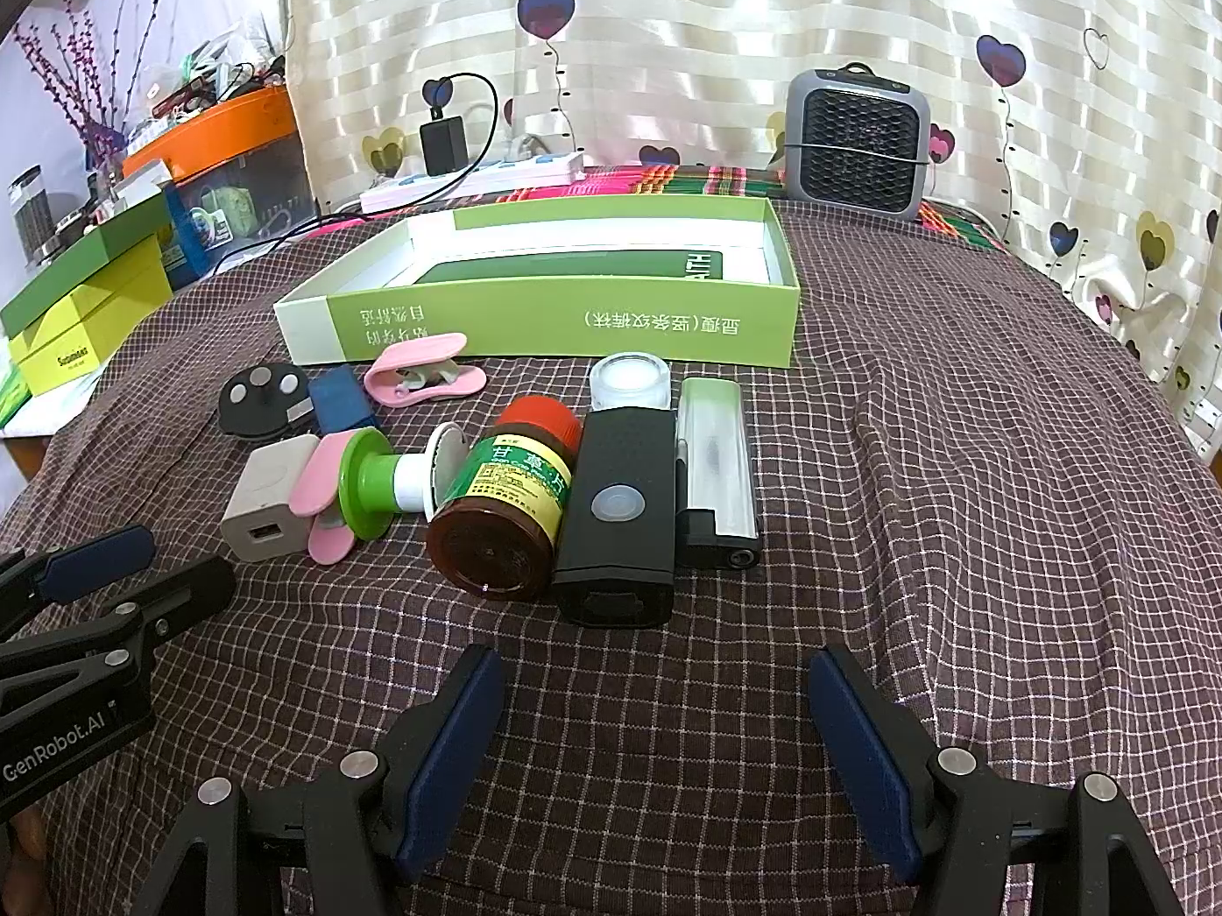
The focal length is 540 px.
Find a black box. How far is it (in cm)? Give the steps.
Pixel: (621, 512)
Edge pixels: (564, 515), (674, 519)
Apparent size = √((674 - 564)² + (519 - 515)²) = 110 px
Real size ≈ 2.6 cm
Depth = focal length · real size / apparent size = 540 · 2.6 / 110 = 12.8 cm
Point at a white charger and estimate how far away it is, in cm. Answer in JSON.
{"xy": [261, 503], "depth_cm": 13.5}
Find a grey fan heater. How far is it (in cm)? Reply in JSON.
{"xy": [858, 144], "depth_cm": 32.6}
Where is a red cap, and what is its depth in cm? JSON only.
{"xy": [543, 419], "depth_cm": 14.7}
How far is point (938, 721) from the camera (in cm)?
10.5
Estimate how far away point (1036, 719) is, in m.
0.104
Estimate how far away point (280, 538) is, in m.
0.141
